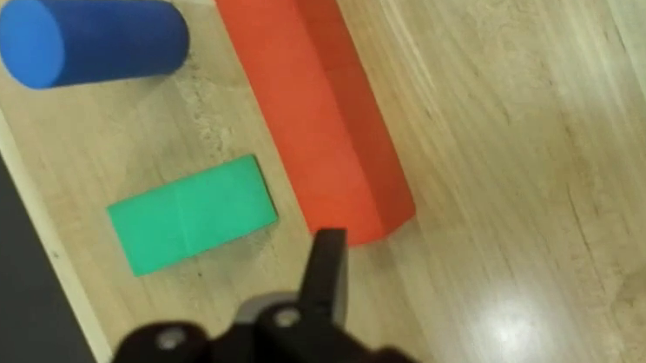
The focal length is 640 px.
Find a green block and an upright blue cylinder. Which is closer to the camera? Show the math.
Green block: at (193, 214), depth ~ 31.4 cm
Upright blue cylinder: at (92, 41), depth ~ 26.8 cm
Comparison: 26.8 < 31.4
Answer: upright blue cylinder
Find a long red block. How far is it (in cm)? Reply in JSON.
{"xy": [300, 68], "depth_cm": 26.1}
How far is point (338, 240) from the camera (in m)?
0.146
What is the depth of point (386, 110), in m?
0.294
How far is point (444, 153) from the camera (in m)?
0.288
